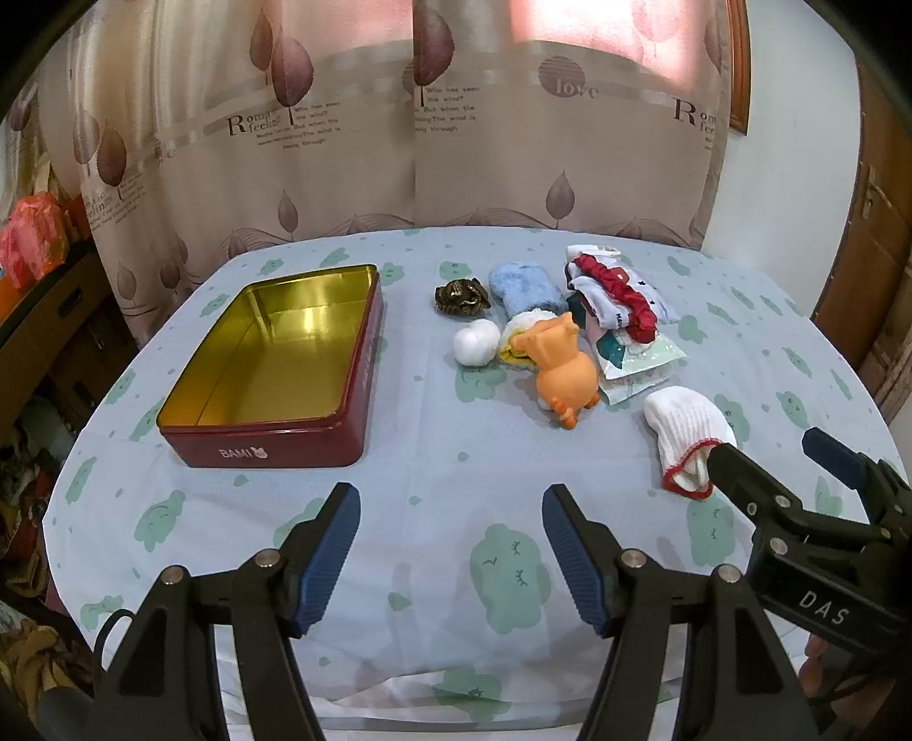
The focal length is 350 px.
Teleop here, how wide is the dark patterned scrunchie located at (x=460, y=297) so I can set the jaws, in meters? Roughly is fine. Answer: It measures about 0.06 m.
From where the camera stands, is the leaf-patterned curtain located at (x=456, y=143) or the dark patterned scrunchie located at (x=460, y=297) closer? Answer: Looks like the dark patterned scrunchie.
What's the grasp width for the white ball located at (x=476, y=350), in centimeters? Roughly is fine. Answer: 4 cm wide.
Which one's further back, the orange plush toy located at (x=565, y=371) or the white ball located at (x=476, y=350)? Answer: The white ball, by depth.
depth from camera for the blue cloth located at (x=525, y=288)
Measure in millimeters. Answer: Somewhere near 362 mm.
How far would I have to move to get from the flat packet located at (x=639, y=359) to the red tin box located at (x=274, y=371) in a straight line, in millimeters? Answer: Estimated: 350 mm.
